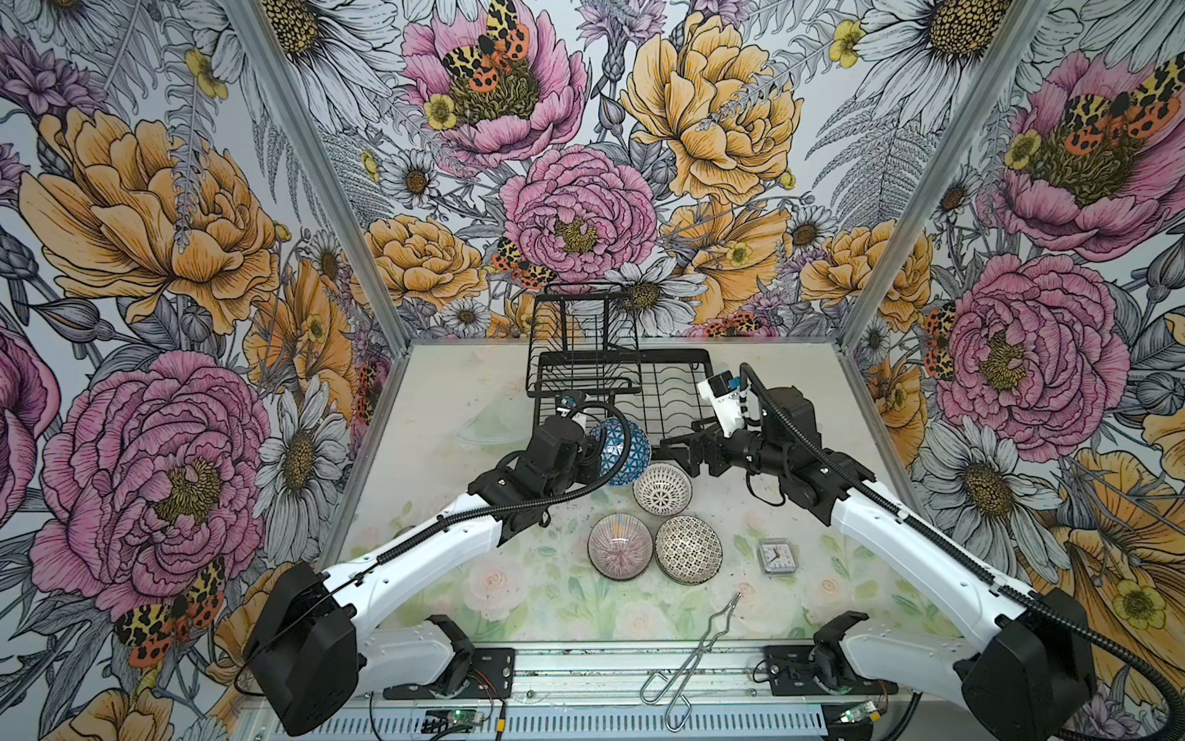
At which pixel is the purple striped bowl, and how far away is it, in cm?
(620, 546), 86.7 cm
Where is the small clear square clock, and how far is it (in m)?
(777, 557), 0.858 m
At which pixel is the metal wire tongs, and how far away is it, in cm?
(674, 680), 75.0 cm
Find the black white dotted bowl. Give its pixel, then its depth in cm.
(689, 551), 85.8 cm
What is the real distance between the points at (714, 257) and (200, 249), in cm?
93.2
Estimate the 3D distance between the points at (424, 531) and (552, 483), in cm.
17.5
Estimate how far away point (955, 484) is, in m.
0.906
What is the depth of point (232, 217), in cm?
71.1
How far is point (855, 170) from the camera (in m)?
0.938
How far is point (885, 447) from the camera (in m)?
1.086
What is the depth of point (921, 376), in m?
0.997
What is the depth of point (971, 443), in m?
0.867
